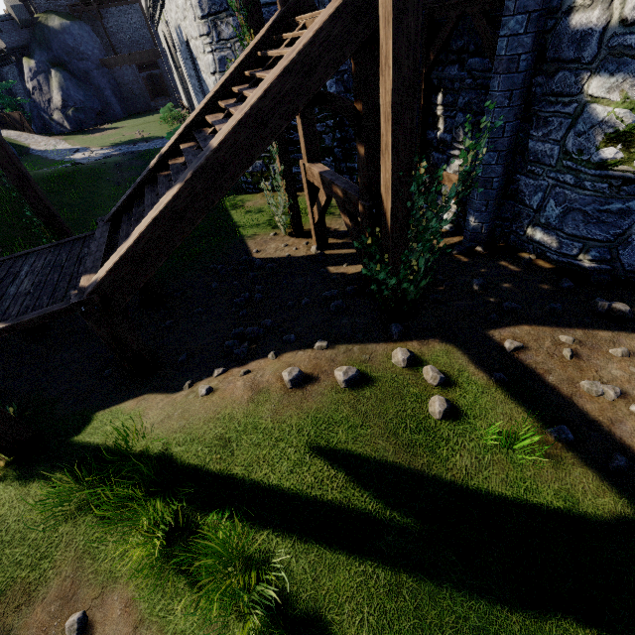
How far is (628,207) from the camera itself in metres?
5.19

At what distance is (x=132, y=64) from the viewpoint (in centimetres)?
3916

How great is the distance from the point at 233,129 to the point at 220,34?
387 inches

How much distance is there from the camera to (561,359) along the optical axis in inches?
182

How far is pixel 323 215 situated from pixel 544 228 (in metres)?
5.05

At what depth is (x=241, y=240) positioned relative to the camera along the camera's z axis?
11102 mm

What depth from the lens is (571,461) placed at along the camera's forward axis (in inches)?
146

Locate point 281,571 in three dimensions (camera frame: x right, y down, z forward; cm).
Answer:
(-34, 238, 299)

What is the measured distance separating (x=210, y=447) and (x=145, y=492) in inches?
33.1

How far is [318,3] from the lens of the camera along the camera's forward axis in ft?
33.3

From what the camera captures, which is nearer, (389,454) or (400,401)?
(389,454)

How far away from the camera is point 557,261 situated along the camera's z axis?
6344 millimetres

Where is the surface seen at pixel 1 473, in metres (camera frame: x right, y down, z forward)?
(-4.18, 2.07, 4.20)

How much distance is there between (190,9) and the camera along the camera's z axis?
11.0 m

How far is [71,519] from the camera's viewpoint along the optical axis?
363 cm

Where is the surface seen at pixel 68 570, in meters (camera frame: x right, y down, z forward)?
(-2.64, 2.68, 3.38)

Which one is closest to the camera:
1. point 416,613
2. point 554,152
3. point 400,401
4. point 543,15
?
point 416,613

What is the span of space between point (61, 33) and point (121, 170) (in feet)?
108

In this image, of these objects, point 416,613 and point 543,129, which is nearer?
point 416,613

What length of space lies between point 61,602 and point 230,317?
199 inches

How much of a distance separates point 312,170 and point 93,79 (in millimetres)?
47387

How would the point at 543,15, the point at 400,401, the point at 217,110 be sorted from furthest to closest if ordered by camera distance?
the point at 217,110 → the point at 543,15 → the point at 400,401
